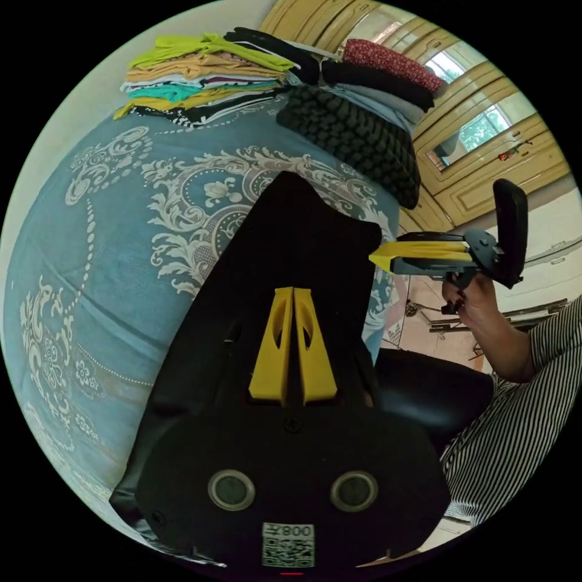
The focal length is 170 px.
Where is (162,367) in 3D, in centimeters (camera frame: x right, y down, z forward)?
(-17.0, 9.0, 17.4)

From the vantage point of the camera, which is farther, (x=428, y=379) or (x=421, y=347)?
(x=421, y=347)

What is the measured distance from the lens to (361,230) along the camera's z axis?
0.305m

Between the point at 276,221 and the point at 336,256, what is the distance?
11.3 centimetres

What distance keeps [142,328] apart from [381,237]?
0.445 metres

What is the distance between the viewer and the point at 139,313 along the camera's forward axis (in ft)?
0.582

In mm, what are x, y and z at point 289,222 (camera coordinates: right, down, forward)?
(-5, -121, 262)

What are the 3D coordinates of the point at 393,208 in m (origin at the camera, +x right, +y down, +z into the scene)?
(0.275, -0.242, 0.384)

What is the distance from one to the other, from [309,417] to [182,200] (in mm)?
321

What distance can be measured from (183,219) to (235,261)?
114 mm

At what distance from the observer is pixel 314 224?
0.275m

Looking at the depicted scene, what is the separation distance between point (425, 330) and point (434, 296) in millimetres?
435

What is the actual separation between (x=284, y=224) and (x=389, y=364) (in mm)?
356

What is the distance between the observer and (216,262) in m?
0.225

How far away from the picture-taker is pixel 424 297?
146.9 centimetres

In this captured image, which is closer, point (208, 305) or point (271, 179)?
point (208, 305)

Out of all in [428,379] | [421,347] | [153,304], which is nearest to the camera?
[153,304]

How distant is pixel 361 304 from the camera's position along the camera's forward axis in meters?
0.271

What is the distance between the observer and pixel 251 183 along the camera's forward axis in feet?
0.867

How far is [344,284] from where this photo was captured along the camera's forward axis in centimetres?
26.8

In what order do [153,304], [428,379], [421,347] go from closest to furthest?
[153,304], [428,379], [421,347]

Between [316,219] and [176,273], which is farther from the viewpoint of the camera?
[316,219]

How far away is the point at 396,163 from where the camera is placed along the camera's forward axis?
309 mm
